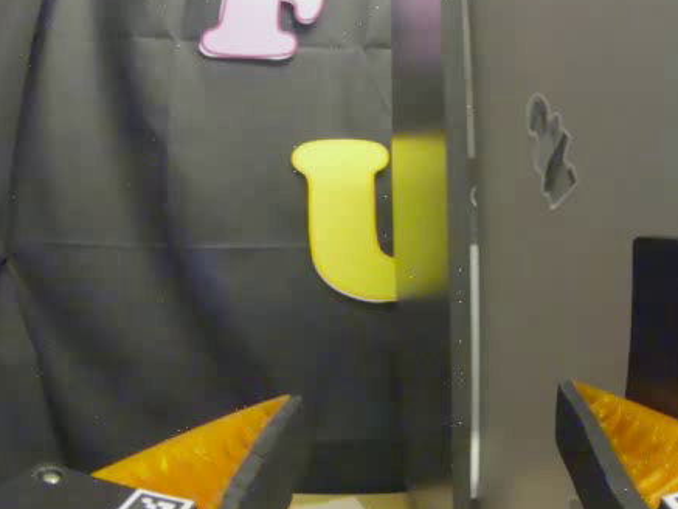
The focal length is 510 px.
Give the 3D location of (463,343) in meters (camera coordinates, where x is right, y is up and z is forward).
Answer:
(0.089, -0.078, 0.357)

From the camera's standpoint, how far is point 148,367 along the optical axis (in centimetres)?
78.8

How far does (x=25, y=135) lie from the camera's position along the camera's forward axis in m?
0.725

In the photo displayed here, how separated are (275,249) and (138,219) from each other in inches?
9.46

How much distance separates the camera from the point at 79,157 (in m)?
0.759

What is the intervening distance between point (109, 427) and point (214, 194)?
513 millimetres

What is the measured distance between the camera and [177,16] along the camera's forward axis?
0.807m

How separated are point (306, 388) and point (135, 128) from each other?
586 mm

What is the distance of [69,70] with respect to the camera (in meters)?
0.747

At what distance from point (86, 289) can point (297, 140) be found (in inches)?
18.83

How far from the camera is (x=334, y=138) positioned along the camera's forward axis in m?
0.875

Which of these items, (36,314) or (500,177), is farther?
(36,314)

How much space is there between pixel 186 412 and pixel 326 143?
1.947ft

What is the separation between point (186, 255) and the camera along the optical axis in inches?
31.98

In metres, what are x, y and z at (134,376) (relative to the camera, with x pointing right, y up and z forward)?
(-0.350, -0.250, 0.781)

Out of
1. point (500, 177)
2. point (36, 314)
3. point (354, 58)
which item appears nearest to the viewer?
point (500, 177)

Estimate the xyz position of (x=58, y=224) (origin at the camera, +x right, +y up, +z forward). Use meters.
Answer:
(-0.476, 0.030, 0.746)

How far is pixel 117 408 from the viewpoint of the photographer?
30.22 inches

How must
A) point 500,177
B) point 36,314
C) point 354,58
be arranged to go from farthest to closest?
point 354,58 > point 36,314 > point 500,177

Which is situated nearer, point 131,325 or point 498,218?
point 498,218

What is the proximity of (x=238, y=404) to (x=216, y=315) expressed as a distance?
0.181 meters

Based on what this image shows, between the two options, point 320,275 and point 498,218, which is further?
point 320,275

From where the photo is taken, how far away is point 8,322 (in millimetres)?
671
